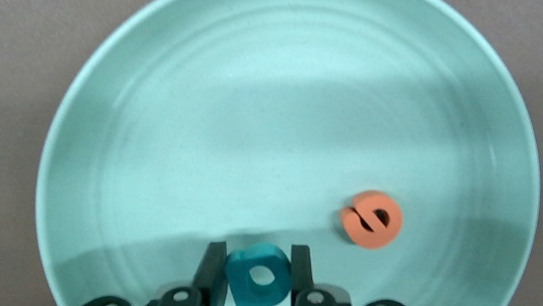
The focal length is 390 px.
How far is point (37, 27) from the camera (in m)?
0.156
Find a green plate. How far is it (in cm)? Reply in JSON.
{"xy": [278, 88], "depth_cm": 16.5}
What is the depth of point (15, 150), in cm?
16.4
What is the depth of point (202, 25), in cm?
14.9
